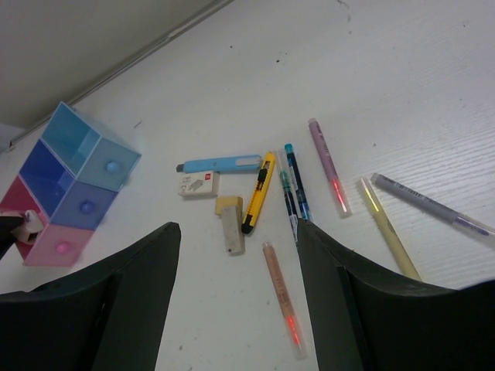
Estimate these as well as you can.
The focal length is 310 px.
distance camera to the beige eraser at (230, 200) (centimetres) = 37
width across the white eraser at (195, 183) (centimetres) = 3
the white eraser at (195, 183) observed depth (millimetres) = 406
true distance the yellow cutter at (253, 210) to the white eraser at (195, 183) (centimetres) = 9
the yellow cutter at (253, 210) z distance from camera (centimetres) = 36
